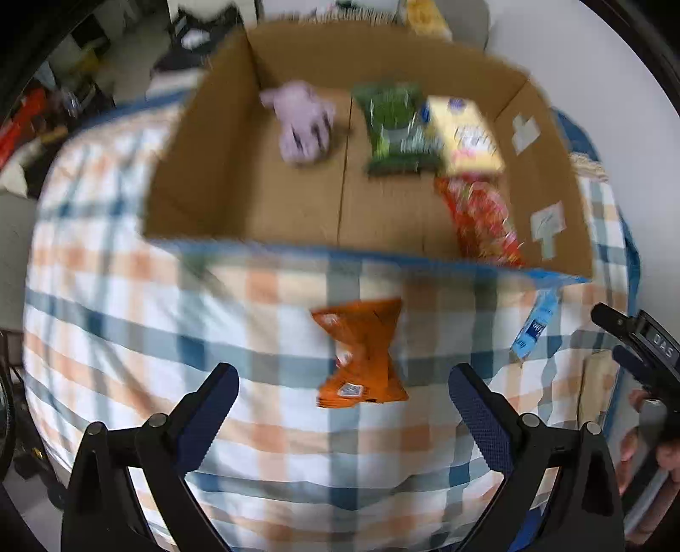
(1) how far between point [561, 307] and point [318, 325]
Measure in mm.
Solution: 314 mm
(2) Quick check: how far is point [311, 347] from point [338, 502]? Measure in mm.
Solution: 176 mm
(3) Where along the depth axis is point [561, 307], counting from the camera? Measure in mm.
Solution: 256 mm
